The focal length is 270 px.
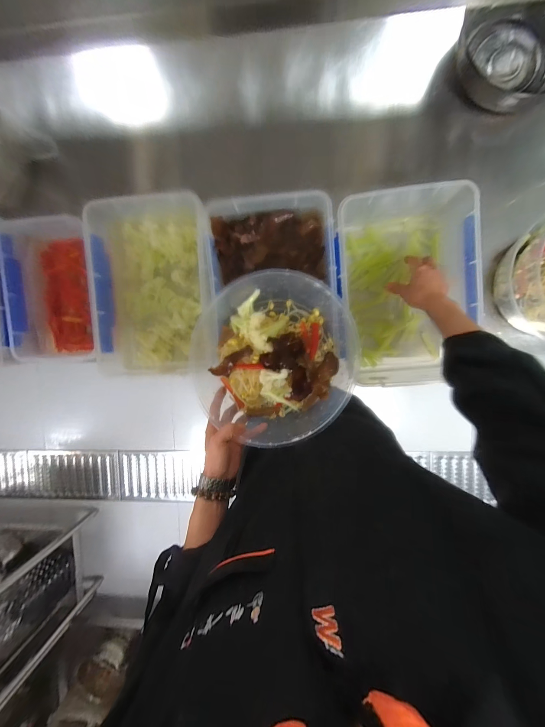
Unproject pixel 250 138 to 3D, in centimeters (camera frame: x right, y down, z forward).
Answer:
(-5.0, -51.8, 63.1)

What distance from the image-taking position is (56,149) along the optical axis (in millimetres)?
674

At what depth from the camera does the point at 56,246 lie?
66.3cm

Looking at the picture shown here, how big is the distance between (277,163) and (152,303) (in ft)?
1.427

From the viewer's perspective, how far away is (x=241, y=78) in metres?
0.631

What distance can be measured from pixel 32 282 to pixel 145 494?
138.1 centimetres

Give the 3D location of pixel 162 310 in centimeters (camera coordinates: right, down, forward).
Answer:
(-26.0, -12.4, 64.5)

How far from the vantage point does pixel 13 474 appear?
169.4 centimetres

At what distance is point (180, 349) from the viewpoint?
0.670m

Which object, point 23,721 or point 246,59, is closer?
point 246,59

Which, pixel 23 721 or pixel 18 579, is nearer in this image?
pixel 18 579

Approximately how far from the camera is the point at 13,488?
167.8cm

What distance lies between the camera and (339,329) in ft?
1.722

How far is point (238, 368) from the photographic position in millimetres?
502

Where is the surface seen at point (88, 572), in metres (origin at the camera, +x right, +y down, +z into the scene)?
(-1.076, 1.223, 1.597)

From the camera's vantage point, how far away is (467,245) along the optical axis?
519 millimetres

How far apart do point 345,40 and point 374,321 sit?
0.630m

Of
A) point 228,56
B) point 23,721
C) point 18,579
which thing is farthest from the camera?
point 23,721

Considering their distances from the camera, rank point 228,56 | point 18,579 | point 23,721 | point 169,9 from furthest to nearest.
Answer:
point 23,721, point 18,579, point 228,56, point 169,9

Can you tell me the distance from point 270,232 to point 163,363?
39.3 centimetres

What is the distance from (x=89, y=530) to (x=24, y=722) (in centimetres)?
98.5

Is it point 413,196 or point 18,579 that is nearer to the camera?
point 413,196

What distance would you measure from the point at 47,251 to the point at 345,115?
75.9 cm
